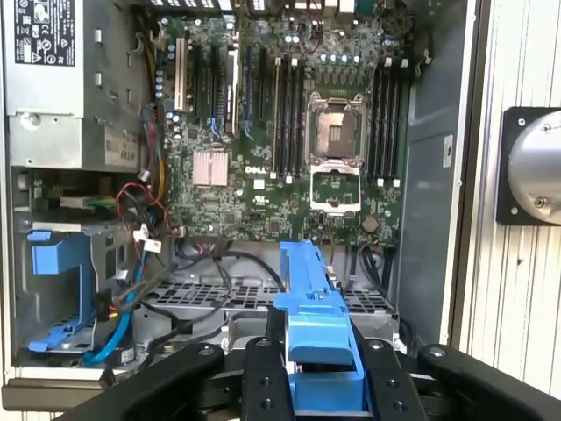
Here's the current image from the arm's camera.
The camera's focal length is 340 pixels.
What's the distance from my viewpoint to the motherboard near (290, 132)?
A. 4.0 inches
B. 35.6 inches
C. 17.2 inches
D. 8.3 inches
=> C
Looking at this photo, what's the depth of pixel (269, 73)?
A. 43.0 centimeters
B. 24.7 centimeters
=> A
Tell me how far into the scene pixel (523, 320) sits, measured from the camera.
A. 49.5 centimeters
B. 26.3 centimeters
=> A
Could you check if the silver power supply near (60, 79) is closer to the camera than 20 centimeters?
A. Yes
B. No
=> B
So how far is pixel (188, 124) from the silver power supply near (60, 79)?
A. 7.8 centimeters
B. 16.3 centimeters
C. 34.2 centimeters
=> B
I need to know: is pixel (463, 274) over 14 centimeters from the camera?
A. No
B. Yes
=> B
